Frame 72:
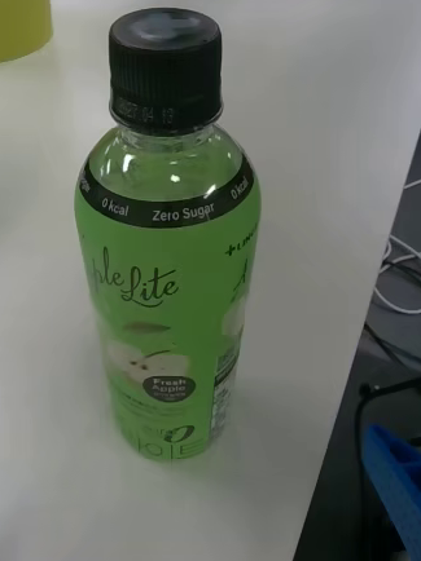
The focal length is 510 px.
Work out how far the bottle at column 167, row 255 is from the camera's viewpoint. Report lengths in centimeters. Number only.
15.1

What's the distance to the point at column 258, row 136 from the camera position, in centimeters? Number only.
48.1

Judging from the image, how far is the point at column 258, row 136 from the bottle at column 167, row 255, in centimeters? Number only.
35.8

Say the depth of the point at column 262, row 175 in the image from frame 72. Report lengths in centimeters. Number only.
44.0

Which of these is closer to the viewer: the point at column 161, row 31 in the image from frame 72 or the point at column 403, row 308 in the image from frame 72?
point at column 161, row 31 in the image from frame 72

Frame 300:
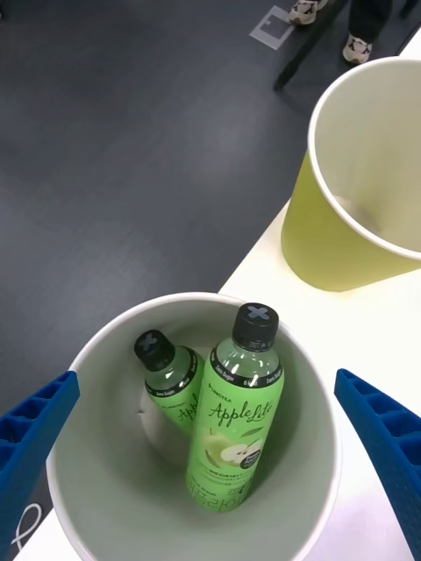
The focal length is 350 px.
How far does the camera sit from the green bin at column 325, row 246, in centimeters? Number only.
36.2

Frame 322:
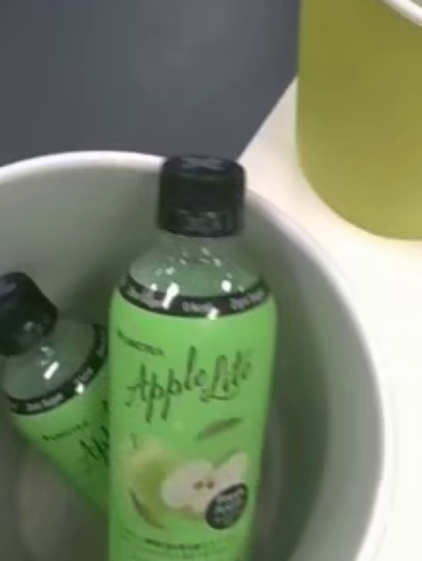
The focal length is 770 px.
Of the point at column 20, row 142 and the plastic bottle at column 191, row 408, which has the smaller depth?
plastic bottle at column 191, row 408

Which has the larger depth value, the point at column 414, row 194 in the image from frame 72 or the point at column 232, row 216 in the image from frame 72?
point at column 414, row 194 in the image from frame 72

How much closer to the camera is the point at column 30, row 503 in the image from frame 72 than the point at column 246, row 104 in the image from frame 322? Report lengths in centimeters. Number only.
122.9

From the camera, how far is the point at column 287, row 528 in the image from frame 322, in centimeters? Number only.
38.5

